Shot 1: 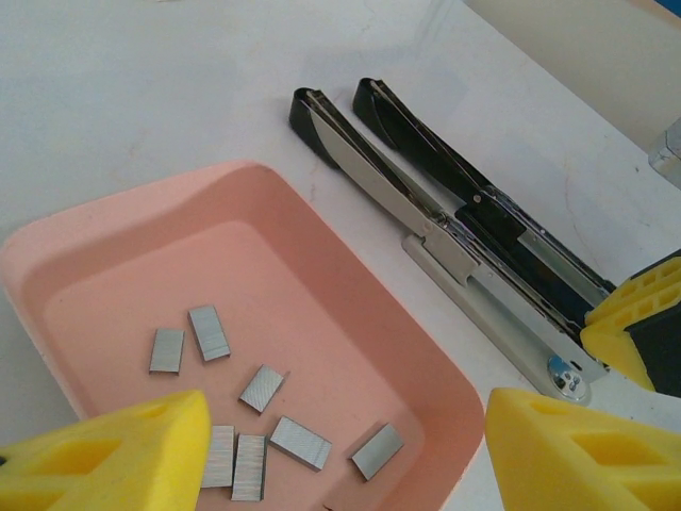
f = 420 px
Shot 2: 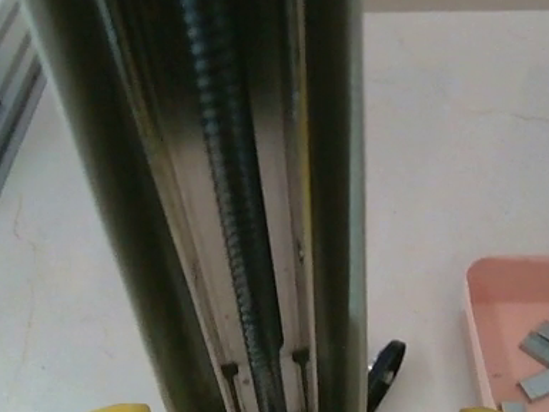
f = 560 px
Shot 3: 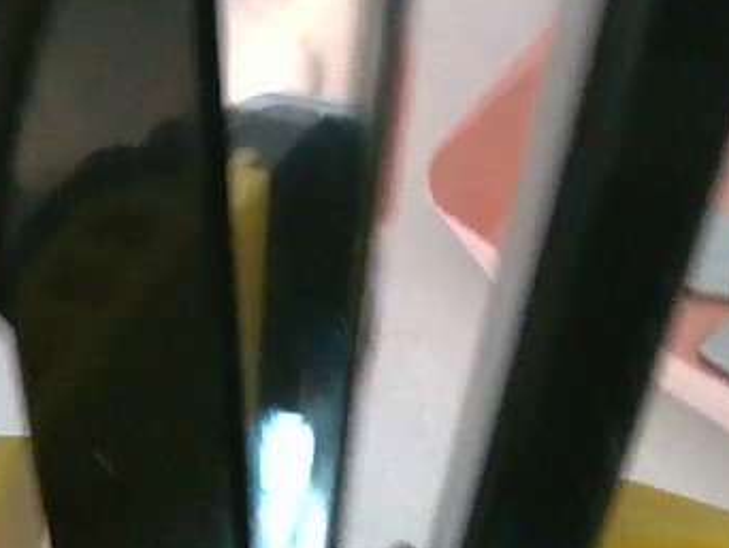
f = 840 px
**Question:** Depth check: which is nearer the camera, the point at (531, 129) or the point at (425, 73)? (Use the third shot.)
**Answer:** The point at (531, 129).

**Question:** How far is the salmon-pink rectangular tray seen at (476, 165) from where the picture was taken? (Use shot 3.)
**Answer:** 25.5 cm.

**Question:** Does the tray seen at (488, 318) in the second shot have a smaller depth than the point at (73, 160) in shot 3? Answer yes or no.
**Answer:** No.

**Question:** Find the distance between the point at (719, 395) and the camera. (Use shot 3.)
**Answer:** 20.9 cm.

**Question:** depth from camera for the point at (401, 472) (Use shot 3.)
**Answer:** 24.5 cm.

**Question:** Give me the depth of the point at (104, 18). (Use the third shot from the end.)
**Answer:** 32.2 cm.

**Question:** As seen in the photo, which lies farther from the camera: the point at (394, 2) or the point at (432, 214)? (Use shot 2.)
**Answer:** The point at (394, 2).

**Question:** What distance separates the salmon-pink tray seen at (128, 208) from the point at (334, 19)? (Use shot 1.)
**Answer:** 37.8 cm.

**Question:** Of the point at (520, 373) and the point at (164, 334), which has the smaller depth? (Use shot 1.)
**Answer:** The point at (164, 334).

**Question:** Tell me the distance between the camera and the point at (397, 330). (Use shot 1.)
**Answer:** 20.6 cm.

